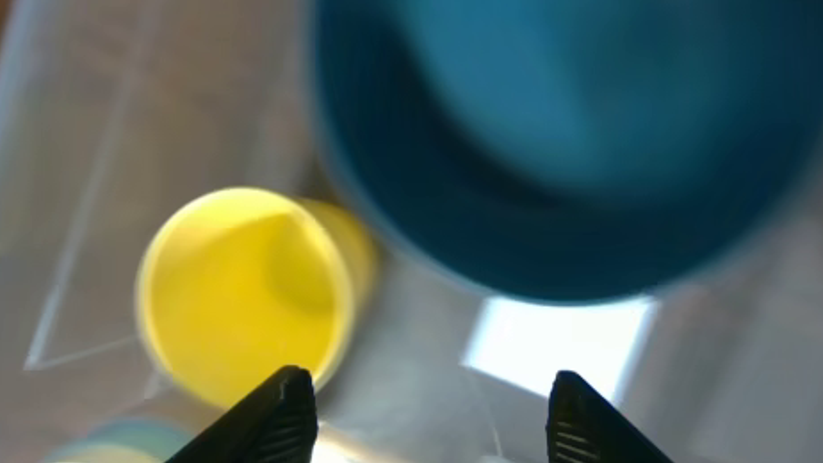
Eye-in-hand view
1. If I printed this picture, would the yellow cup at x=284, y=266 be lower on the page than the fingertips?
no
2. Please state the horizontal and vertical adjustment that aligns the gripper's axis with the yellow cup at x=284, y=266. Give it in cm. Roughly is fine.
7 to the left; 7 down
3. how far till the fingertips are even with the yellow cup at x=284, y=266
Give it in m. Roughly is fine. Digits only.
0.17
